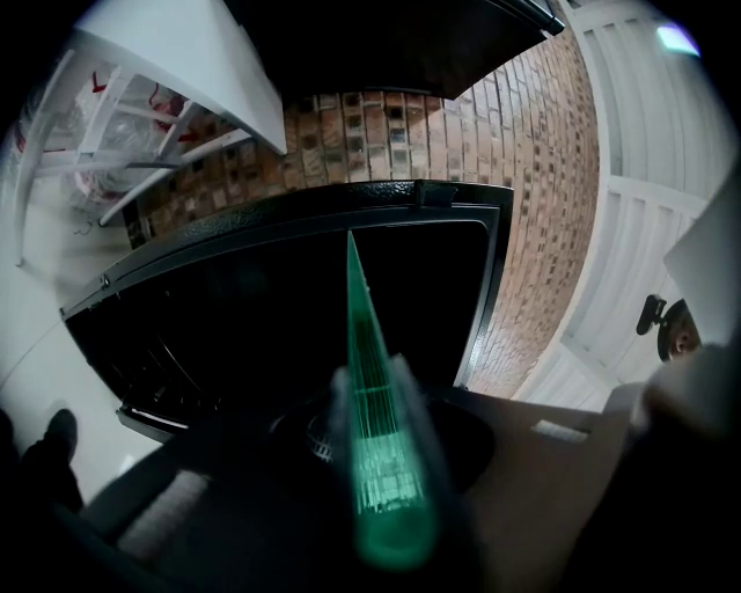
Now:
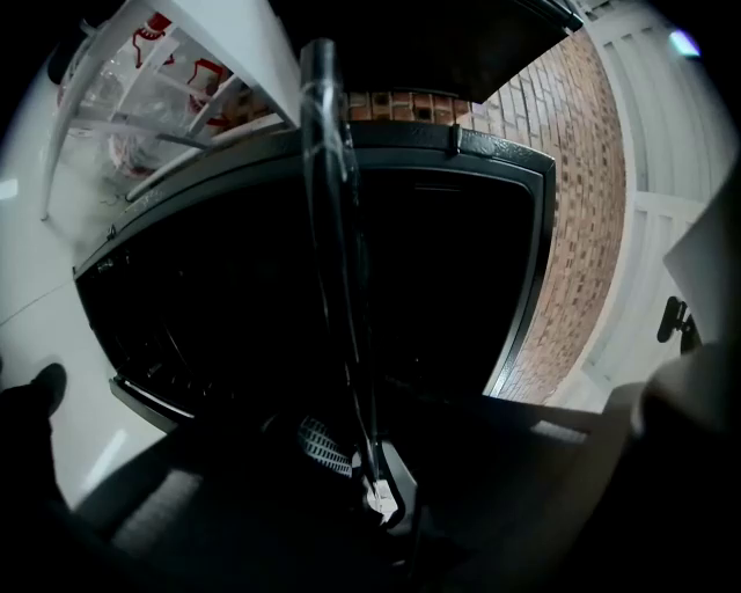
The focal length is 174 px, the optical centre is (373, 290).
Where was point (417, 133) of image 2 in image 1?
[384, 193]
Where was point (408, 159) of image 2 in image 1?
[375, 218]
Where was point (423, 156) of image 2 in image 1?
[388, 215]
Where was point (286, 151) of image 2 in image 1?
[266, 219]
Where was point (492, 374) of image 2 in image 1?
[461, 367]
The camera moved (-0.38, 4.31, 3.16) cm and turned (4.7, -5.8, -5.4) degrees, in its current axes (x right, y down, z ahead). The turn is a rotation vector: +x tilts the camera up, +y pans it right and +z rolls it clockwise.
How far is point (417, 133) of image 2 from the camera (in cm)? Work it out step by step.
Match in image 1: (384, 193)
Lens distortion: too large to triangulate
Depth by eye ≈ 8.9 cm
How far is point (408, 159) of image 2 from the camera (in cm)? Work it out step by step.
Match in image 1: (375, 218)
Lens distortion: too large to triangulate
Depth by eye ≈ 9.7 cm
